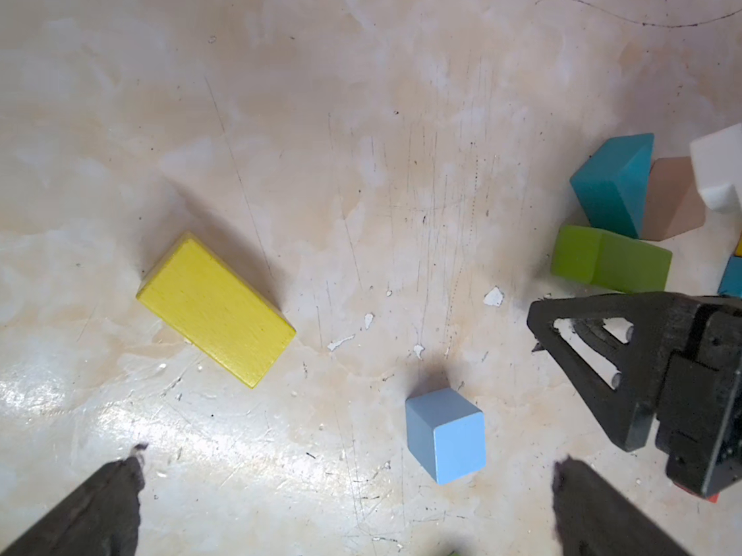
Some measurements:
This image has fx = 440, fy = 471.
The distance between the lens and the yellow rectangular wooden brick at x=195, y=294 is 17 cm.
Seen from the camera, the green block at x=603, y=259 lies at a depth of 25 cm.
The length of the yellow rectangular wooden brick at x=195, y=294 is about 6 cm.
